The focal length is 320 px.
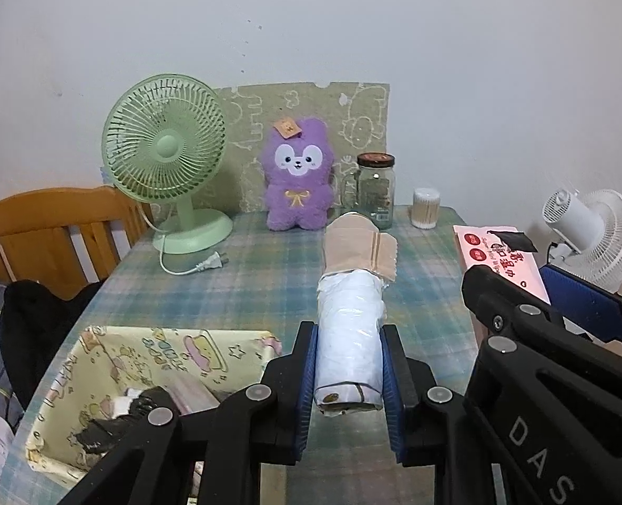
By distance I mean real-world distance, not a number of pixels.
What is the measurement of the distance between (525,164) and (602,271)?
33.8 cm

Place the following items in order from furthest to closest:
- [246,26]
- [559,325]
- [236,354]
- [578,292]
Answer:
1. [246,26]
2. [236,354]
3. [578,292]
4. [559,325]

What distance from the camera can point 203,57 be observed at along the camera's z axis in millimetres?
552

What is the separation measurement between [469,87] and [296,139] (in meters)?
0.40

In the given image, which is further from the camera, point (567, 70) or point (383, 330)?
point (567, 70)

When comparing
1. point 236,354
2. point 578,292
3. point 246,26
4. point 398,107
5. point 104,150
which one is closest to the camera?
point 578,292

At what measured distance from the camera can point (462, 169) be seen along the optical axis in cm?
68.3

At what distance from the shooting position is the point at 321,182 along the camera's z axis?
611mm

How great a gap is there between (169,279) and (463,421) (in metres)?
0.52

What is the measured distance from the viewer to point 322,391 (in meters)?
0.10

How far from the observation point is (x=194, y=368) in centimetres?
27.3

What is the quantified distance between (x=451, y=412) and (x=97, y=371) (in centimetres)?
32.0

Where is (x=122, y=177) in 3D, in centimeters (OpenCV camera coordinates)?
(-30.8, -11.7, 45.0)

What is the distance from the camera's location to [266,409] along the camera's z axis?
0.07 m

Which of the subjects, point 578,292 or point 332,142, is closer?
point 578,292

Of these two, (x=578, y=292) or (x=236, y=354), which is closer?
(x=578, y=292)

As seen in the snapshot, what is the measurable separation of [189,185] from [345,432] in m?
0.44

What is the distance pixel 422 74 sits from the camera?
1.899ft

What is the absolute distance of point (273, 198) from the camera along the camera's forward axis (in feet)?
2.02

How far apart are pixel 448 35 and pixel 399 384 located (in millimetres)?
720

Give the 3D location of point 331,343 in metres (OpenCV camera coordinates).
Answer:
(0.007, 0.031, 0.107)

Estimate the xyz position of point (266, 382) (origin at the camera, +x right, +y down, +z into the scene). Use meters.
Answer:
(-0.013, 0.037, 0.086)

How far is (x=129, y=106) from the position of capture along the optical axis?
400 mm
